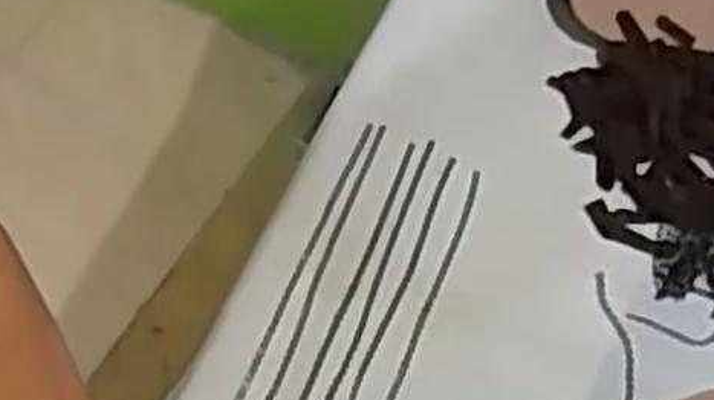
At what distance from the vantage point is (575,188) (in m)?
0.756

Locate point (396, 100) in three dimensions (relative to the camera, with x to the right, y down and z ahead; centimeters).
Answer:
(2.6, -6.8, 77.5)

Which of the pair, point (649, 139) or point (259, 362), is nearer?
point (259, 362)

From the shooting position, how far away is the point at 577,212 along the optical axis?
75.0cm

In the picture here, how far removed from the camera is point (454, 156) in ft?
2.500

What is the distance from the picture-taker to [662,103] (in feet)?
2.531

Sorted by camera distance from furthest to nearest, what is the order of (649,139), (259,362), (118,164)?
(118,164) → (649,139) → (259,362)

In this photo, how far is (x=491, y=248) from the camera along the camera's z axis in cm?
73.9

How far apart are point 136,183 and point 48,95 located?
0.682 ft

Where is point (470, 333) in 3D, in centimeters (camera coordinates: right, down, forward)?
(7.0, 8.3, 71.2)

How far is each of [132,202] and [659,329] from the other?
1085 millimetres

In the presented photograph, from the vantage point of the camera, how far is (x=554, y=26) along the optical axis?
804 millimetres

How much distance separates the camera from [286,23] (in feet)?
5.888

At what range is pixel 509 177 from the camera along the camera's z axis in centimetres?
75.9

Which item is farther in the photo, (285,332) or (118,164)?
(118,164)

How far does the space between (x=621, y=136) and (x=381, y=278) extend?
18.7 centimetres

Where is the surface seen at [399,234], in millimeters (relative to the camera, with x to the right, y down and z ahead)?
(27, 23, 742)

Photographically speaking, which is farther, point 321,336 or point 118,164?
point 118,164

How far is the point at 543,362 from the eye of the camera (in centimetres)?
70.3

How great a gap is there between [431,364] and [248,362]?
113 millimetres

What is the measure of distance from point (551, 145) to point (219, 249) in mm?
889

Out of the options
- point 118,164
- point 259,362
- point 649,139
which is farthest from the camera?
point 118,164

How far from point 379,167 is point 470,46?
11.3 centimetres
